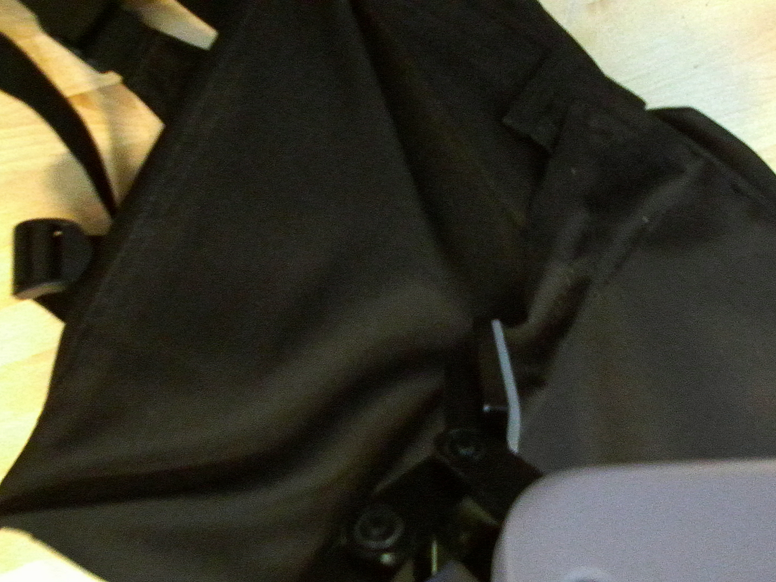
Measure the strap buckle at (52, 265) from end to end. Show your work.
Physical span ~ 3.5 cm
Edge pixels: (52, 218), (52, 293)
Span in pixels = 293 - 218 = 75 px
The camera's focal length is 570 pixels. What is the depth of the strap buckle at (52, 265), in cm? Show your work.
Distance = focal length * physical span / span in pixels = 570 * 3.5 / 75 = 26.6 cm
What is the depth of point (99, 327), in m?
0.28
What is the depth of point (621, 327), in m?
0.33
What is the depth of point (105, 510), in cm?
28.1
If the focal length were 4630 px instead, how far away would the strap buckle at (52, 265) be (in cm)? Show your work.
Distance = focal length * physical span / span in pixels = 4630 * 3.5 / 75 = 216.1 cm
